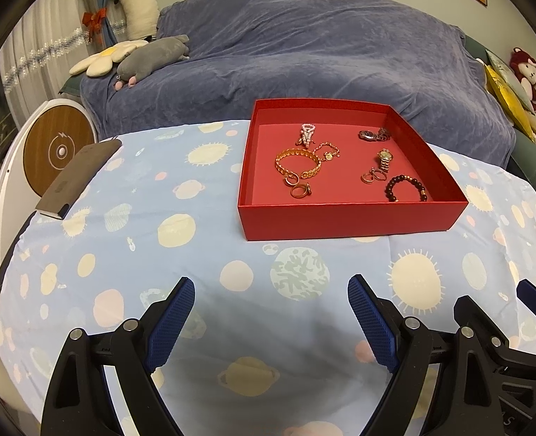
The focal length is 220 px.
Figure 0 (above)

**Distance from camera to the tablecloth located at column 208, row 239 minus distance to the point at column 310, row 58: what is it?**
-502 millimetres

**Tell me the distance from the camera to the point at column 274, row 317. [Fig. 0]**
161 millimetres

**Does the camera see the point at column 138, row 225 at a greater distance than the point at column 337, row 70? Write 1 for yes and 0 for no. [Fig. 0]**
0

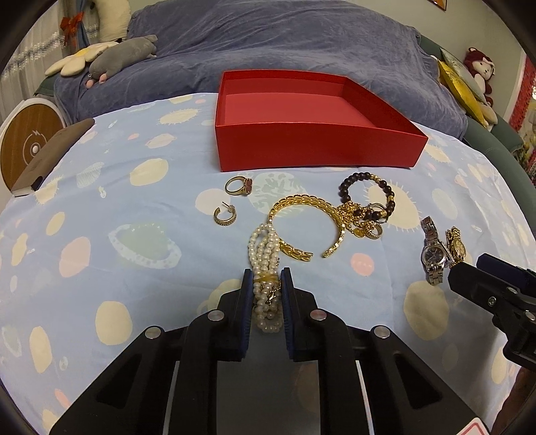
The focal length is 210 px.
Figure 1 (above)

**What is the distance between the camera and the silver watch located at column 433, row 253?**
139 millimetres

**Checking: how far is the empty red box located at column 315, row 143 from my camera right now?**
177 millimetres

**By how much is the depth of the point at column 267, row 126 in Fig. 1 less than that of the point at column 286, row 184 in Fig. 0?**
97 millimetres

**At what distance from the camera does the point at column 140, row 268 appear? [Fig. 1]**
126 millimetres

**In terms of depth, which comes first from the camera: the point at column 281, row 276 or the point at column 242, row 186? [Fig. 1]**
the point at column 281, row 276

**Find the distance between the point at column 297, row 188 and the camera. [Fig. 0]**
250 millimetres

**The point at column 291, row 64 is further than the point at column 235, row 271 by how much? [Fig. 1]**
479 millimetres

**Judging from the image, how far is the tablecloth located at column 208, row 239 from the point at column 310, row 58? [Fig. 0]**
883 millimetres

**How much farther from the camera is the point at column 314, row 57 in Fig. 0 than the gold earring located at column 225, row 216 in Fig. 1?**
564 millimetres

